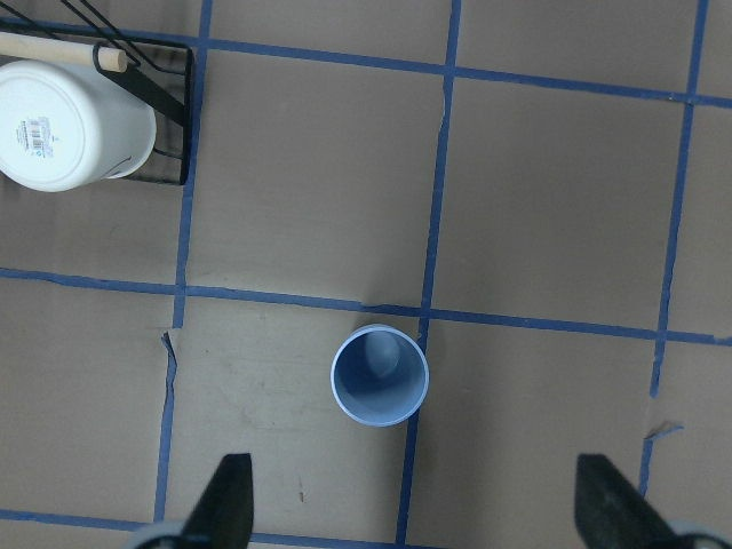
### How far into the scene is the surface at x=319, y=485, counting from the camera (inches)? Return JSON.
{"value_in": 20.8}

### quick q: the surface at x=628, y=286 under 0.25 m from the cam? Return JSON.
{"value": false}

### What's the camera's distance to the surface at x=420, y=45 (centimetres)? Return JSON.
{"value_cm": 51.7}

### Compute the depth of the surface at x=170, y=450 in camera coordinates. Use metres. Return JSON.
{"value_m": 0.522}

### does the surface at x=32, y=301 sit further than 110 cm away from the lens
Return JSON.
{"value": false}

